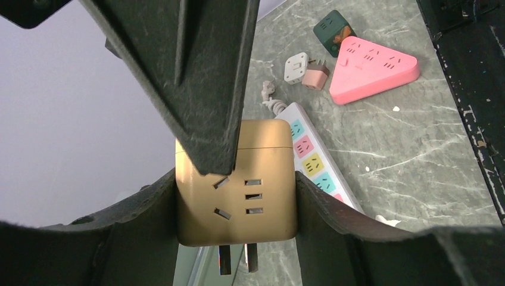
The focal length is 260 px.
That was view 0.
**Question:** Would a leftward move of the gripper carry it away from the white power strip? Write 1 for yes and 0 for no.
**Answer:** 1

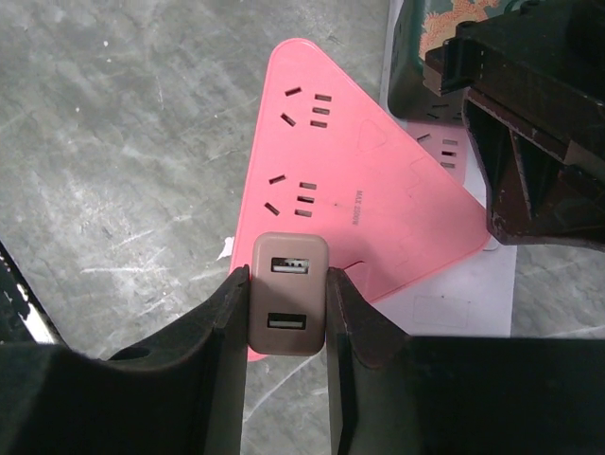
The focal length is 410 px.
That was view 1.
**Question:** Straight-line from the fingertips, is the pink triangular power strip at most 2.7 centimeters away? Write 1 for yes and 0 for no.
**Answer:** 0

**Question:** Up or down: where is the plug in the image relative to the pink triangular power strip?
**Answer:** down

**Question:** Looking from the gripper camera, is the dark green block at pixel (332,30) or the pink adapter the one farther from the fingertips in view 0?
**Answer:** the dark green block

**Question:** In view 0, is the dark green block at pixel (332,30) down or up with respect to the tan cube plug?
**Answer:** up

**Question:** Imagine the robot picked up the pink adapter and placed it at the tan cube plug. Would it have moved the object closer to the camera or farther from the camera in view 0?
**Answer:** closer

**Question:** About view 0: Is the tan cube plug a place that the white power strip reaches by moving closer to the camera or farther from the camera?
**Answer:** closer

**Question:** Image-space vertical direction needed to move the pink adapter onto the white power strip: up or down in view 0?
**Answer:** down

